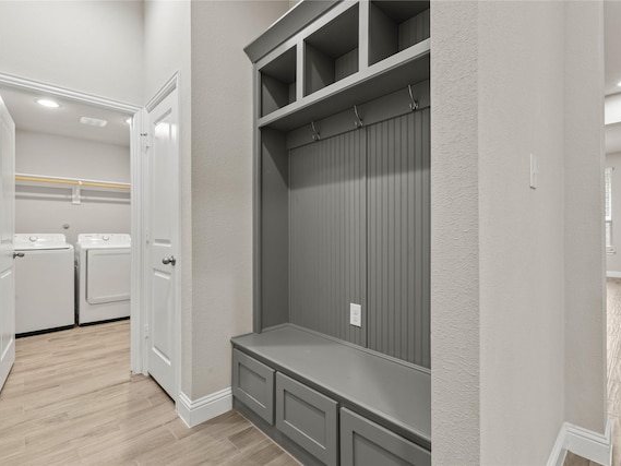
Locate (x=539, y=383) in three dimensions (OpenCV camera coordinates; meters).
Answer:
(0.86, 0.57, 1.21)

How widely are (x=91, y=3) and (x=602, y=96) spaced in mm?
3110

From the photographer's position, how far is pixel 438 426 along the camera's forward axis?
82cm

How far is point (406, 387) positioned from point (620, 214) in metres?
8.08

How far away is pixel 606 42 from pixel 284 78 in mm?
3418

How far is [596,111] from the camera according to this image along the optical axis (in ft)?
4.83

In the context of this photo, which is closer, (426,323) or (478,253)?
(478,253)

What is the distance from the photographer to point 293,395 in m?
1.50

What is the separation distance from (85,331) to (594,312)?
13.9 ft

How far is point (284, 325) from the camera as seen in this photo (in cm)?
214

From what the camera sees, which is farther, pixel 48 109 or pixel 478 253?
pixel 48 109

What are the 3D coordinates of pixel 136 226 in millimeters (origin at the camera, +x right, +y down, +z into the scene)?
(-1296, -49, 2427)

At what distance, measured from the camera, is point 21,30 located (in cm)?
199

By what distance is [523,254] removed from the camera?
3.34 feet

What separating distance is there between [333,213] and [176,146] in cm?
101

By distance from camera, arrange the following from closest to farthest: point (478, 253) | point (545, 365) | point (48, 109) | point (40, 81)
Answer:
1. point (478, 253)
2. point (545, 365)
3. point (40, 81)
4. point (48, 109)

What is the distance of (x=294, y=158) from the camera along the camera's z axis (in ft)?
7.02

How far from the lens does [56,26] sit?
6.93ft

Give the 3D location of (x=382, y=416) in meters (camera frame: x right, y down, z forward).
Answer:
(0.25, 0.64, 1.13)

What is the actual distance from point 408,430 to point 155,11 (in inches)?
112

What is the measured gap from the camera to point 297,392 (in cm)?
147

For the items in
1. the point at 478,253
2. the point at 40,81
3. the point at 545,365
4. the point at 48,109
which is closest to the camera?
the point at 478,253

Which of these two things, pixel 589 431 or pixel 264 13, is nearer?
pixel 589 431
